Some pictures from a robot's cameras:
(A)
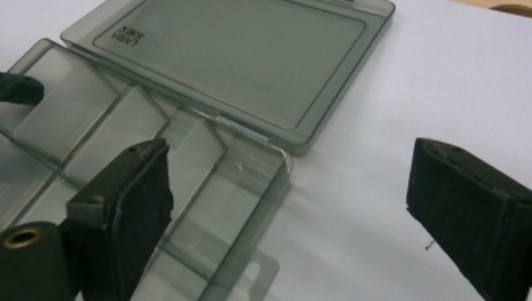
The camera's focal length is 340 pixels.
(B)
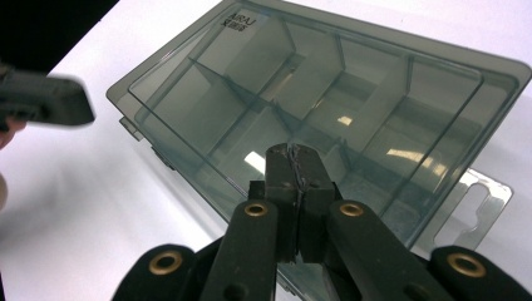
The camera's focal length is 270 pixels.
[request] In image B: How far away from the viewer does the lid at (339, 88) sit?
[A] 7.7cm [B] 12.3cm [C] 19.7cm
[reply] C
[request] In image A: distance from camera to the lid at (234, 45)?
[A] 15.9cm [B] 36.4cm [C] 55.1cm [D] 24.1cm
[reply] D
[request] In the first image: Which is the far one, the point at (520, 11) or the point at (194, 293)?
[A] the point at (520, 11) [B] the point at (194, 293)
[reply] A
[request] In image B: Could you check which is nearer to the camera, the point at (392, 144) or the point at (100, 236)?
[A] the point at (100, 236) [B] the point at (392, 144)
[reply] B
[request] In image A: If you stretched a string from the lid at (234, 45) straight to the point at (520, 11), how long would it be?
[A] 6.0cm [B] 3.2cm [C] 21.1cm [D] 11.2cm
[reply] C
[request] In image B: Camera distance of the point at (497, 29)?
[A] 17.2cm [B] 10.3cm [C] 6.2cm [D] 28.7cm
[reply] A
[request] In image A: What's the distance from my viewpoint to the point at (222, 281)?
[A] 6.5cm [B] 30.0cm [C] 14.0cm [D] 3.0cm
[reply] C
